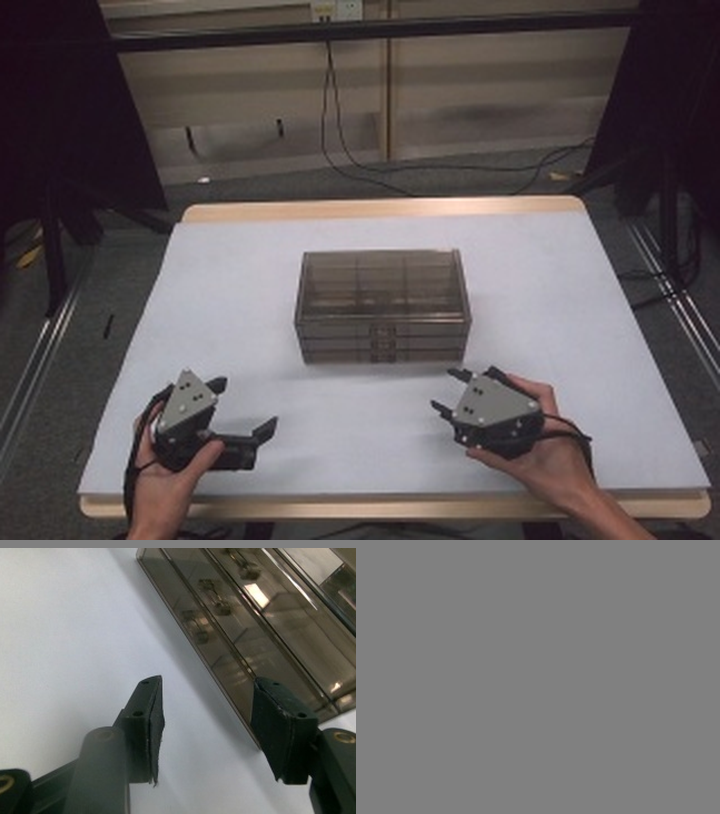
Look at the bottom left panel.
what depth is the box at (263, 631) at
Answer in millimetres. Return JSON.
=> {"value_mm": 167}
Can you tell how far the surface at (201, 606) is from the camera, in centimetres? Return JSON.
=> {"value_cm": 20.6}
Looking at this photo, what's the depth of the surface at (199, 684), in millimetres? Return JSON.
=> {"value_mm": 203}
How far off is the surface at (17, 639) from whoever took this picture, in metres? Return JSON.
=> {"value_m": 0.161}
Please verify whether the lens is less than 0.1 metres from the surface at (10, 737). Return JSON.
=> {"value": false}
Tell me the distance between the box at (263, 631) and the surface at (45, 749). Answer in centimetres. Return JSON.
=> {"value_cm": 15.4}
